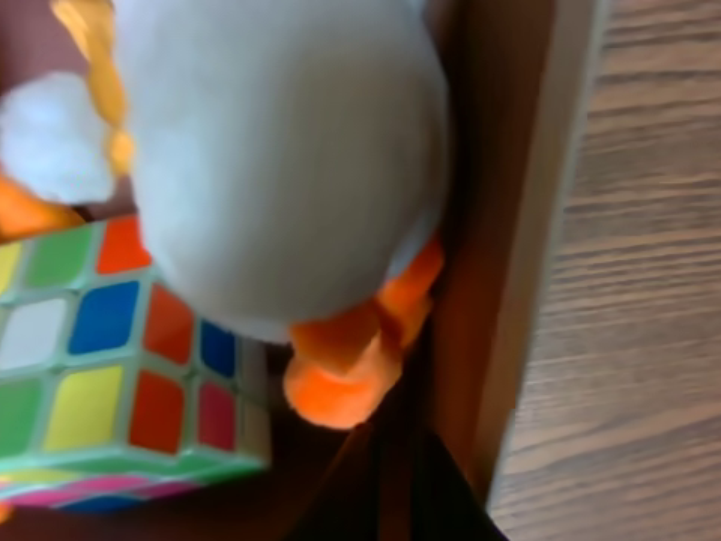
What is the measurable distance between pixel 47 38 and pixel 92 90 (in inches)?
2.33

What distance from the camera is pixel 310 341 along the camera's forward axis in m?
0.097

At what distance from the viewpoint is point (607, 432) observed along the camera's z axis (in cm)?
18.6

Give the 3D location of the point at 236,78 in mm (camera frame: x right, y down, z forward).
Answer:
(-20, -31, 81)

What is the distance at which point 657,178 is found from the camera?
0.479 ft

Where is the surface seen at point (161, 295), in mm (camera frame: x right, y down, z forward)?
(-44, 6, 113)

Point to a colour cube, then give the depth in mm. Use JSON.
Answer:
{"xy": [80, 361], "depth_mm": 105}

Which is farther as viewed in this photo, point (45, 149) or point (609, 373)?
point (609, 373)

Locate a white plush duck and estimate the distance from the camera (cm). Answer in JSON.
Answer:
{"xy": [283, 166], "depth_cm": 8.3}

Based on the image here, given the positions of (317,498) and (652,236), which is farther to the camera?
(652,236)

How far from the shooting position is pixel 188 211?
0.086 meters

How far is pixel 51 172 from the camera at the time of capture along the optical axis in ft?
0.298

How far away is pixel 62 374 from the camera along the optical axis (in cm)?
10.4

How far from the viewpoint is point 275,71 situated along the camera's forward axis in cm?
8.0

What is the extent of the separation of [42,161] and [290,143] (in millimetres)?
45

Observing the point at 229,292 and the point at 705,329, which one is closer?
the point at 229,292

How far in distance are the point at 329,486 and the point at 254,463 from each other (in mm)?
65

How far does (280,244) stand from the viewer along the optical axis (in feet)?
0.285
